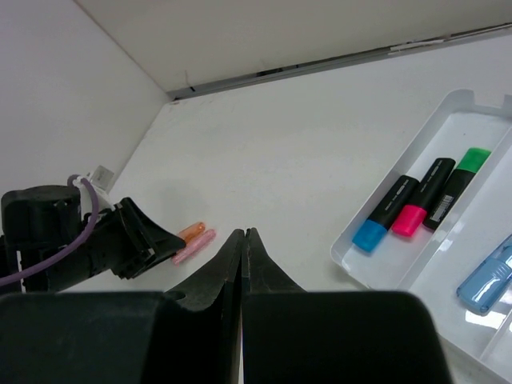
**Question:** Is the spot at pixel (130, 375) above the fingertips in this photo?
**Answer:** Nope.

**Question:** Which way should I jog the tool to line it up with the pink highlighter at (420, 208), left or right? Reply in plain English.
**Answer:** To grasp the pink highlighter at (420, 208), the jaws have to slide right.

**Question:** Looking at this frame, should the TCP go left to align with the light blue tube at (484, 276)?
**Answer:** Nope.

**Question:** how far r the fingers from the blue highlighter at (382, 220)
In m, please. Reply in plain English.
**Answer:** The blue highlighter at (382, 220) lies roughly 0.256 m from the fingertips.

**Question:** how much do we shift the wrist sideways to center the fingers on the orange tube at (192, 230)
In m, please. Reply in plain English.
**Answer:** Laterally, the orange tube at (192, 230) lies away from the gripper tips by 0.101 m left.

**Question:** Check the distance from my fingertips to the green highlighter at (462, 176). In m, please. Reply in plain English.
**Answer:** From the fingertips, the distance to the green highlighter at (462, 176) comes to 0.296 m.

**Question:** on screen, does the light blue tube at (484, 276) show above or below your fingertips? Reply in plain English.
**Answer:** In the image, the light blue tube at (484, 276) is below the fingertips.

